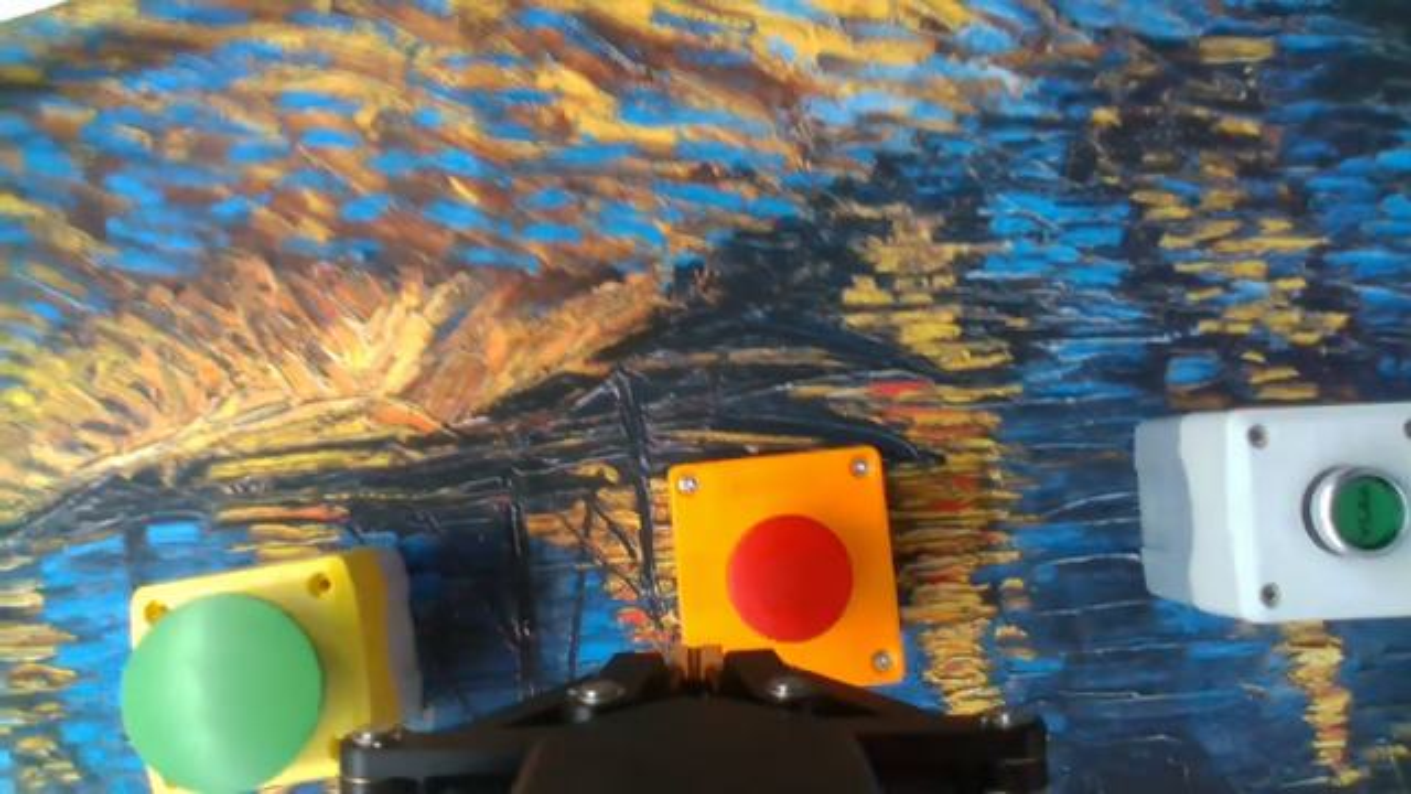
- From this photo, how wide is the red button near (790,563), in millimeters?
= 38
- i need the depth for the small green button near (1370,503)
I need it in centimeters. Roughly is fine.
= 32
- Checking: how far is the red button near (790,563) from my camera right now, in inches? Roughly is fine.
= 12
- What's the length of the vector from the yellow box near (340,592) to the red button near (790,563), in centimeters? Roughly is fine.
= 15
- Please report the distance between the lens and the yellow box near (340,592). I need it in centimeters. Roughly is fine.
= 32
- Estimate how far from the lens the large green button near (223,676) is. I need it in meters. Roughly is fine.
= 0.30
